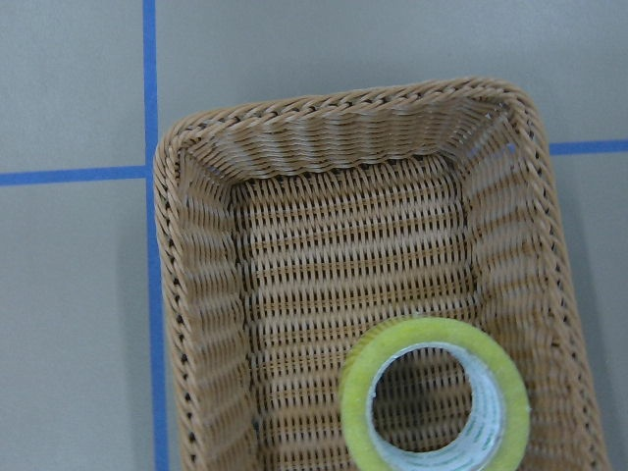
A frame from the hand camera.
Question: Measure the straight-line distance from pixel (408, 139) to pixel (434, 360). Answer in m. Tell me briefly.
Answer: Estimated: 0.160 m.

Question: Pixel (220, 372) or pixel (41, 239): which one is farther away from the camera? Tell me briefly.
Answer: Pixel (41, 239) lies farther out.

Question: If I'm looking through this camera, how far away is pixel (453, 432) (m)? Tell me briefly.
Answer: I'd estimate 0.322 m.

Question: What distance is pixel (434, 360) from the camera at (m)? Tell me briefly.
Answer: Pixel (434, 360) sits about 0.326 m away.

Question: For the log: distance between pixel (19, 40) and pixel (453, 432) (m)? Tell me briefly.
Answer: roughly 0.450 m

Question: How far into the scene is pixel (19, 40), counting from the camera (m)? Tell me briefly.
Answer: Approximately 0.363 m.

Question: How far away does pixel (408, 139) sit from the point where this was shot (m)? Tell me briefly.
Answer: The depth is 0.328 m.

